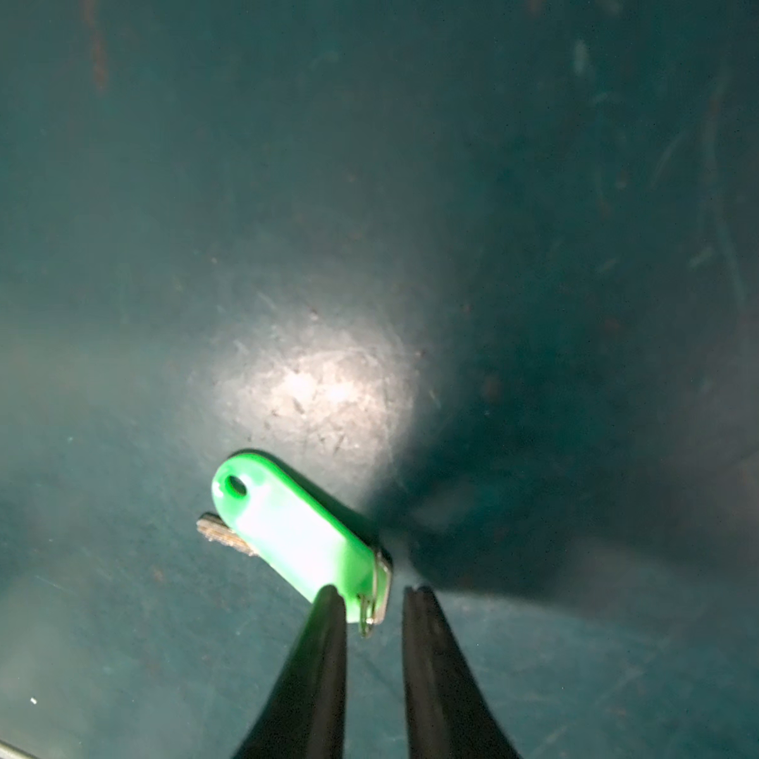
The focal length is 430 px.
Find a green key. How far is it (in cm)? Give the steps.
Location: (274, 515)
Edges: (217, 470), (385, 609)
Size in pixels = sqrt((385 - 217)^2 + (609 - 470)^2) = 218 px
Actual size: about 5.2 cm
Distance = focal length * actual size / size in pixels = 430 * 5.2 / 218 = 10.3 cm
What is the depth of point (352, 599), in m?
0.104
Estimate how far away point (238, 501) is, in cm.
10.7
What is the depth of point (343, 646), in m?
0.094
